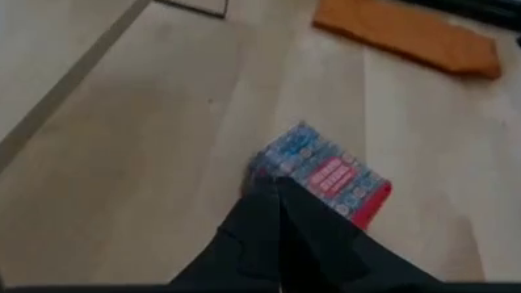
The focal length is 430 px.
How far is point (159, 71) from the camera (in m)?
0.40
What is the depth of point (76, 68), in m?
0.17
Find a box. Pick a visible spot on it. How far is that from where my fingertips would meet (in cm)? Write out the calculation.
Where the fingertips would meet: pixel (278, 197), depth ≈ 11.0 cm
Box: pixel (305, 158), depth ≈ 29.2 cm
Ahead = object depth − fingertip depth = 29.2 − 11.0 = 18.2 cm
Right of the fingertips ≈ 3.5 cm
Down from the fingertips ≈ 0.5 cm
Total distance = √(ahead² + right² + down²) = √(18.2² + 3.5² + 0.5²) = 18.5 cm
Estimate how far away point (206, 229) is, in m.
0.29
